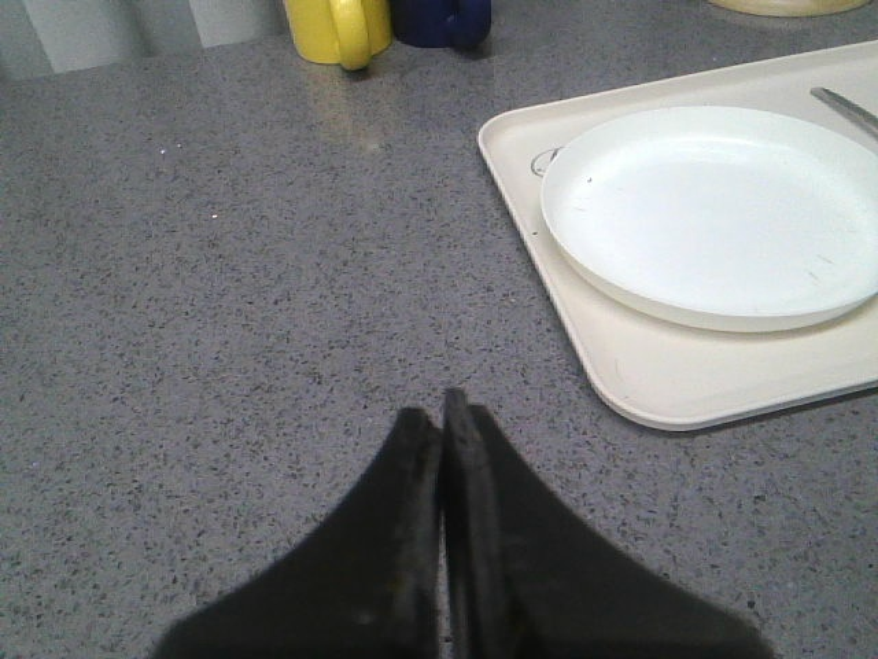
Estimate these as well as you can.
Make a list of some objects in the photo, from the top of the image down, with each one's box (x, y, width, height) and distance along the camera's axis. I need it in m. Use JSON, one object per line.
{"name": "beige tray", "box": [479, 41, 399, 389], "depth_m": 0.298}
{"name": "white plate", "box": [542, 107, 336, 225], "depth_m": 0.367}

